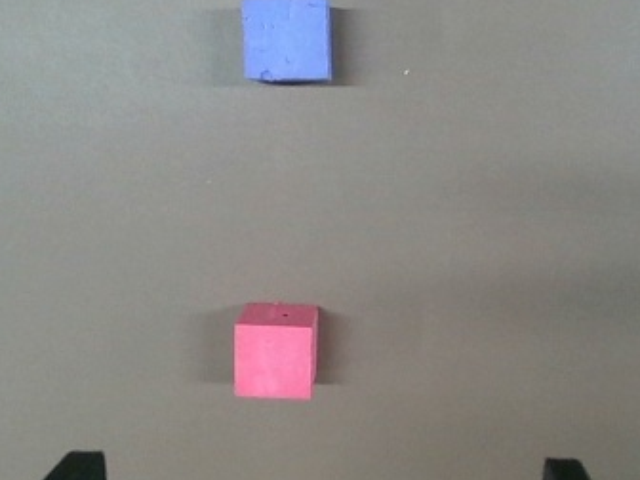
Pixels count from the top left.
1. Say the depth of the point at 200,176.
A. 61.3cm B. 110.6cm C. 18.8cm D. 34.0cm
A
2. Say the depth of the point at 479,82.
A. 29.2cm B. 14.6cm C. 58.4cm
C
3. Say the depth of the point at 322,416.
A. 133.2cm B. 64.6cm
B
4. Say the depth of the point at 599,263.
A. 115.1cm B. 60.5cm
B
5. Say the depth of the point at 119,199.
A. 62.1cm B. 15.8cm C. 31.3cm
A
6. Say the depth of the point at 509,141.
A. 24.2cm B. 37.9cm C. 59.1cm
C
